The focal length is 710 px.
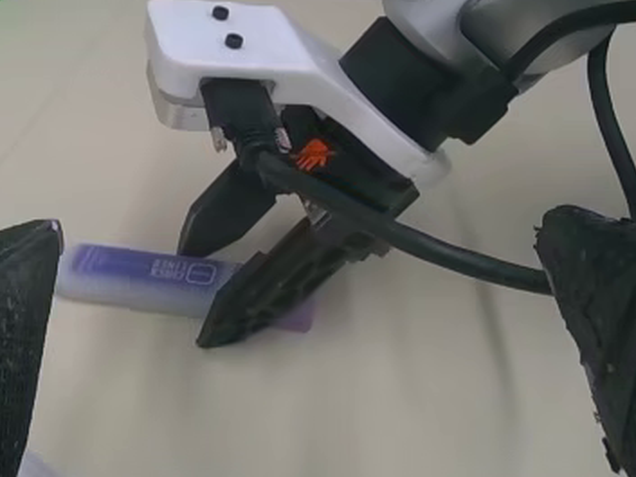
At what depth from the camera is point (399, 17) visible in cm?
22.7

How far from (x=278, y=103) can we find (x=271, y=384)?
11.1cm

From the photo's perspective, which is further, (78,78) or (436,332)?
(78,78)

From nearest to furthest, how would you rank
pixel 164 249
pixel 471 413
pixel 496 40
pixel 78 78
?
pixel 496 40 → pixel 471 413 → pixel 164 249 → pixel 78 78

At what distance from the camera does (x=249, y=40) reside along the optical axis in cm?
21.0

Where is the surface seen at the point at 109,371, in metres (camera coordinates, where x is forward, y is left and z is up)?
(0.271, 0.080, -0.051)

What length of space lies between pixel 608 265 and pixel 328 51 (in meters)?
0.17

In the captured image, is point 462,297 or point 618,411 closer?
point 618,411

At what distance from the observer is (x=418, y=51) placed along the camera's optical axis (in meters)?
0.23

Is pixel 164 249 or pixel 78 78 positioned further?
pixel 78 78

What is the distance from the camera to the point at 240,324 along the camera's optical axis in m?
0.27

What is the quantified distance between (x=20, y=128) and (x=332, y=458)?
11.19 inches

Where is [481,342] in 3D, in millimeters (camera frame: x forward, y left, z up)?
(291, -63, -40)

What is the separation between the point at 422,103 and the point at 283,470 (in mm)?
130

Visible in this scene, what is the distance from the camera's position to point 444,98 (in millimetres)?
229

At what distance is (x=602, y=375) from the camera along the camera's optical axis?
0.09m

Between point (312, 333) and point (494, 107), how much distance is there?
0.377 feet

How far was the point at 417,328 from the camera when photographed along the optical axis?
11.60 inches

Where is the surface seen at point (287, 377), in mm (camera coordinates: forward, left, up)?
(274, 12, -52)

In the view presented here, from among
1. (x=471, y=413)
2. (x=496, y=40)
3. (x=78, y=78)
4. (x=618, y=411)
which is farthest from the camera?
(x=78, y=78)

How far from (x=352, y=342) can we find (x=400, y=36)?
122 mm

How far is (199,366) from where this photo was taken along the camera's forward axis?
275mm

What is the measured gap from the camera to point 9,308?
8.0 cm
